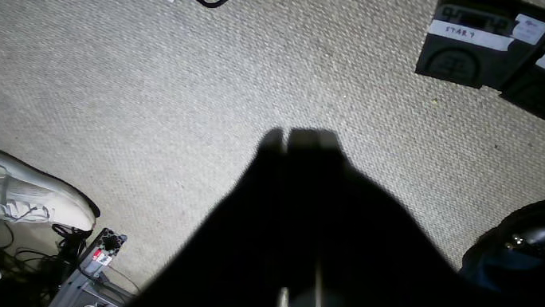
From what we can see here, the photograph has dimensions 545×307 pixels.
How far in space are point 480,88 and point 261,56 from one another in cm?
35.8

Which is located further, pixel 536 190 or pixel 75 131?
pixel 75 131

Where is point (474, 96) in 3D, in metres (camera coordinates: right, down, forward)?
(0.321, -0.091, 0.674)

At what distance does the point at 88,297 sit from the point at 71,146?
0.798 metres

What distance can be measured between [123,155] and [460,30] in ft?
2.656

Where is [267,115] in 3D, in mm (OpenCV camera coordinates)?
(-7, -72, 853)

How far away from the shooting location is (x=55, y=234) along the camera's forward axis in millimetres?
1476

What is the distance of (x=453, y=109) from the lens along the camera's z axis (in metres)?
0.705

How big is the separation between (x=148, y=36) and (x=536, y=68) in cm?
63.8

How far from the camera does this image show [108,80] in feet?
3.069

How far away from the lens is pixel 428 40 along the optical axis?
0.606 m

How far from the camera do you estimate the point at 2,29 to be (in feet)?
3.089

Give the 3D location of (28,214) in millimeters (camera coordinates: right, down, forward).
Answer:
(-709, 183, 1334)

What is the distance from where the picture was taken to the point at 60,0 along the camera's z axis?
84.0cm

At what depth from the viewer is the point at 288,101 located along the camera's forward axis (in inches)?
31.95

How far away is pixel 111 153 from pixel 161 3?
0.464 metres

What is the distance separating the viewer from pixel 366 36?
675 millimetres

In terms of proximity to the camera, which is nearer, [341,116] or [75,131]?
[341,116]

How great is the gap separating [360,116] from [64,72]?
2.059 feet

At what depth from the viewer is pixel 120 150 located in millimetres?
1078
